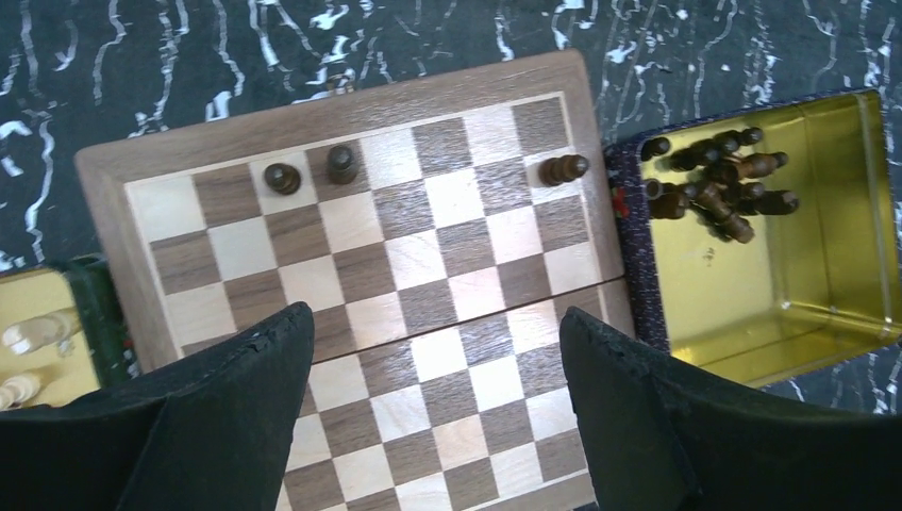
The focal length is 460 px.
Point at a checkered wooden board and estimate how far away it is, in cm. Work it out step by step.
Pixel: (415, 249)
Opposite edges: (157, 286), (583, 193)
Span in the image = √((583 - 157)² + (286 - 193)²) = 436 px
Real span ≈ 25.0 cm
Depth = focal length × real span / span in the image = 460 × 25.0 / 436 = 26.4 cm
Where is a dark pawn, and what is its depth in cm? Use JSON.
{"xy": [280, 175], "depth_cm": 21.4}
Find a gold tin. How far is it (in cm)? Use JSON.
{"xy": [784, 302], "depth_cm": 33.9}
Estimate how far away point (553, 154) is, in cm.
27.8
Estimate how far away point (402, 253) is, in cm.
26.8
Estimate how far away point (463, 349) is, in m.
0.279
